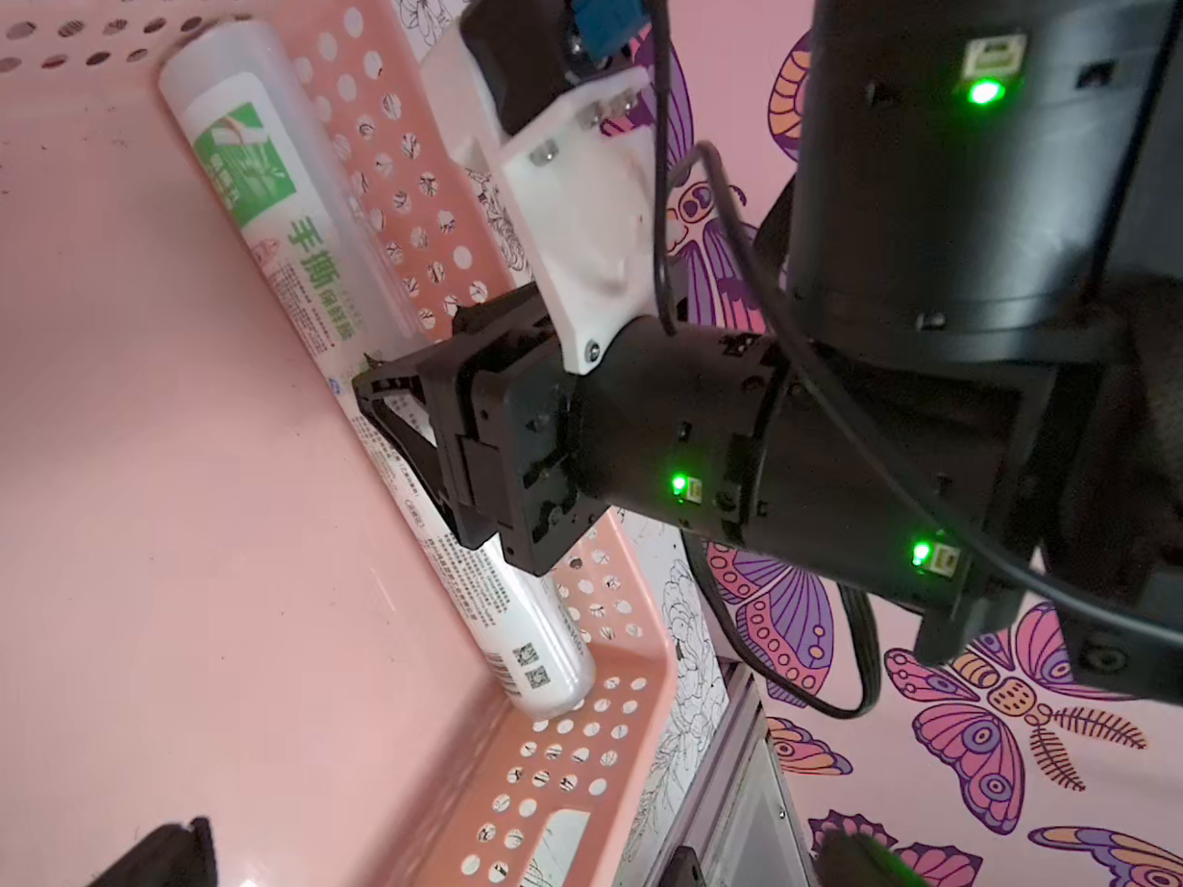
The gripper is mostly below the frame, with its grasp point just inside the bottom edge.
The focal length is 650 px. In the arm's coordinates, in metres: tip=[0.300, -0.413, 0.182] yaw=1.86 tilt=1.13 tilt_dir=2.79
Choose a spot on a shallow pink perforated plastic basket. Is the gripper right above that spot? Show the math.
Shallow pink perforated plastic basket: at (38, 600)
Going straight down, the gripper lands at: (84, 806)
Gap right in the image ~ -0.024 m
Gap up in the image ~ 0.053 m
Image right, in the arm's axes = (cos(yaw), sin(yaw)) = (cos(1.86), sin(1.86)) = (-0.285, 0.958)
Image up, in the arm's axes = (-sin(yaw), cos(yaw)) = (-0.958, -0.285)
Move = gap right * image right + gap up * image up = -0.024 * (-0.285, 0.958) + 0.053 * (-0.958, -0.285) = (-0.044, -0.038) m
Goal = tip + move = (0.300, -0.413) + (-0.044, -0.038) = (0.256, -0.451) m
Distance to move = sqrt((-0.044)**2 + (-0.038)**2) = 0.058 m
Lined up (within 0.02 m)? 0.058 >= 0.02, so no
